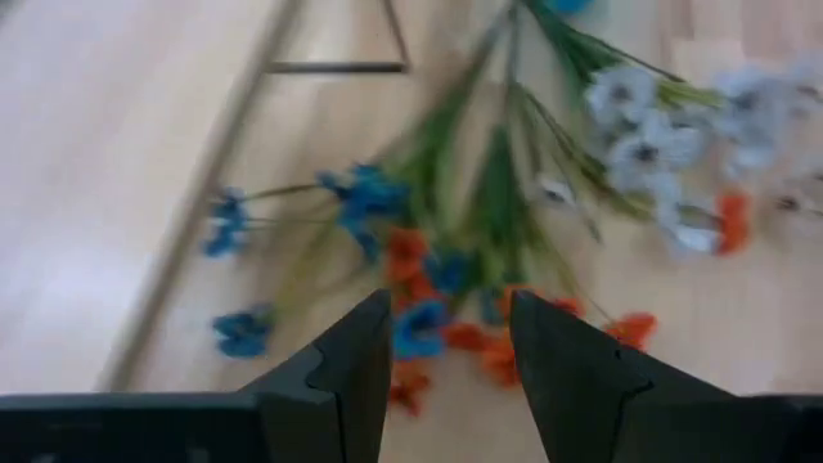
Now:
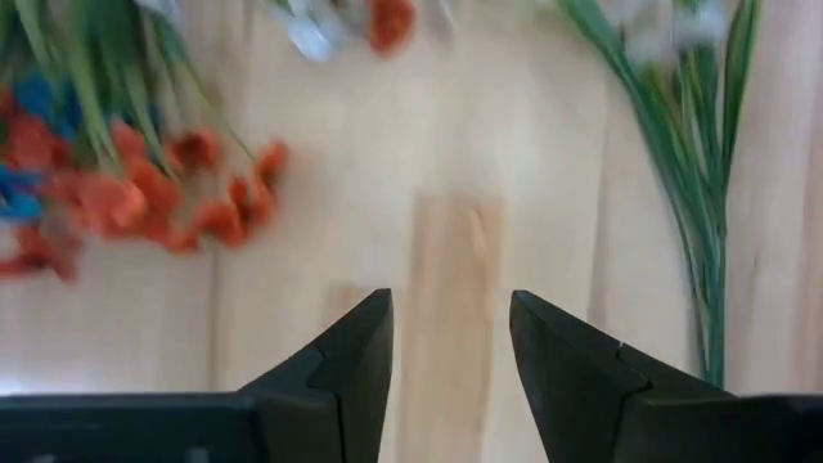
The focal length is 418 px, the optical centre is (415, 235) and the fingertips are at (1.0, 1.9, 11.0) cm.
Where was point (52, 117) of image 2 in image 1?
[435, 278]
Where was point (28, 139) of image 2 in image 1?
[422, 291]
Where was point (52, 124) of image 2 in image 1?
[434, 282]
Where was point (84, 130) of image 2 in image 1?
[462, 289]
